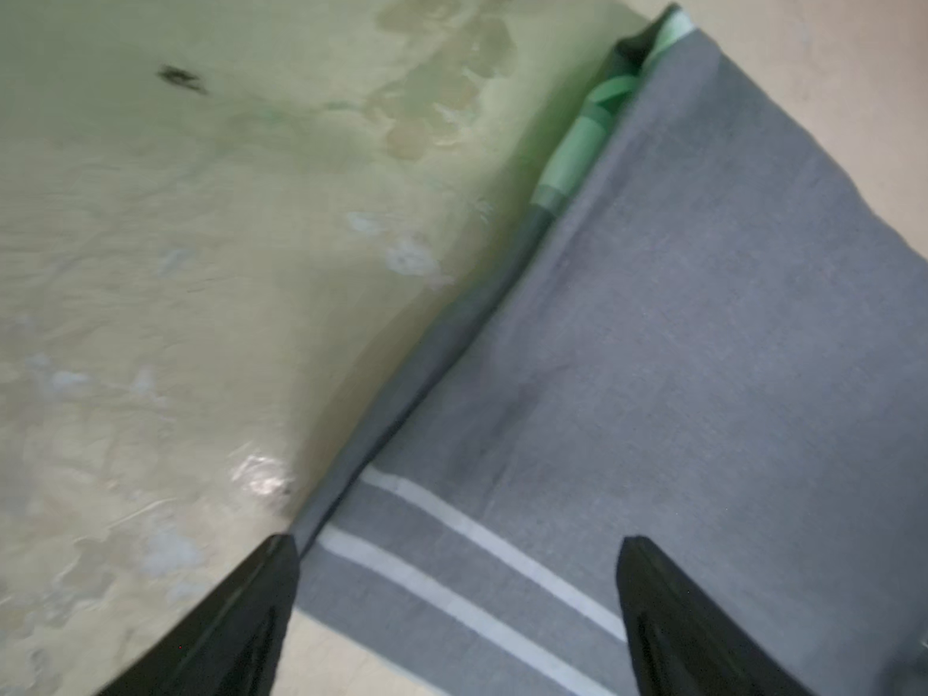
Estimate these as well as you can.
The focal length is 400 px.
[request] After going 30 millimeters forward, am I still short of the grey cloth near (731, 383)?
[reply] yes
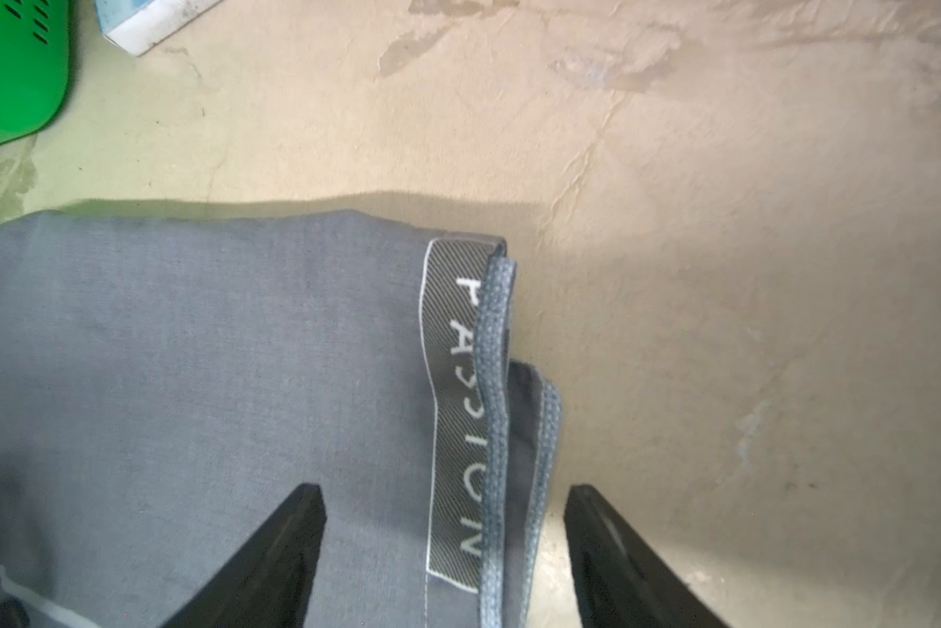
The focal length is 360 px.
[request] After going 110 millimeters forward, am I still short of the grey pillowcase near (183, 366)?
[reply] no
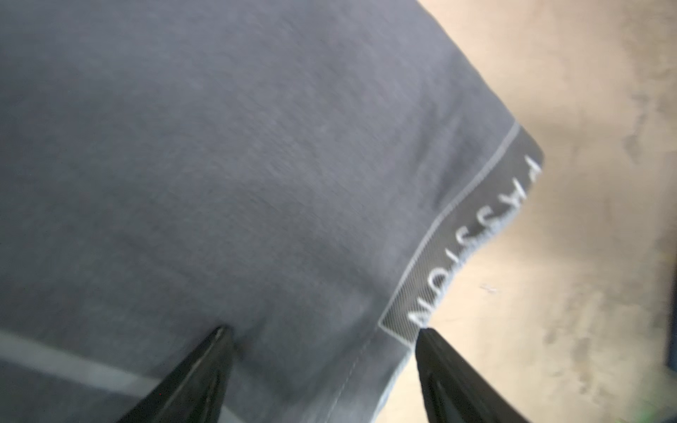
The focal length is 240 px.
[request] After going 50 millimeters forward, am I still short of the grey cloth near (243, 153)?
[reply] no
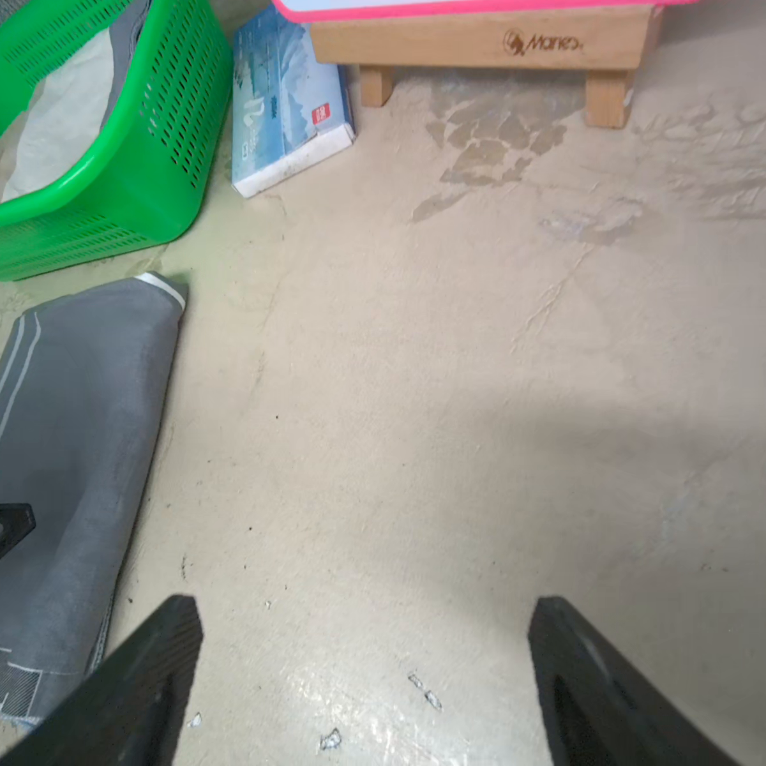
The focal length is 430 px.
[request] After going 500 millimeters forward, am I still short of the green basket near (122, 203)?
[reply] no
